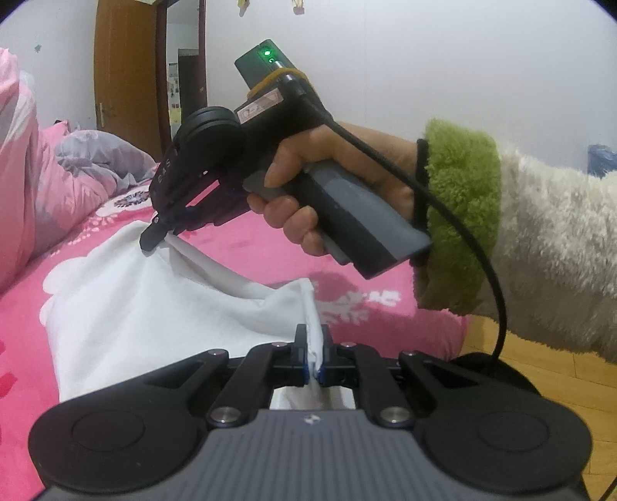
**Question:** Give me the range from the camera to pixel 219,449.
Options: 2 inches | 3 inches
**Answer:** 2 inches

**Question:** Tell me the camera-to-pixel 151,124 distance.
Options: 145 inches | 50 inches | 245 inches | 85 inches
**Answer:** 85 inches

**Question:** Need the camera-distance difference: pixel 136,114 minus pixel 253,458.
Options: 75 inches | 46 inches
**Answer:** 75 inches

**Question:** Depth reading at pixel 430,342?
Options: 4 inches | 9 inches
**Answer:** 9 inches

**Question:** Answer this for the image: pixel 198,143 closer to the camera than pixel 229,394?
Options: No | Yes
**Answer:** No

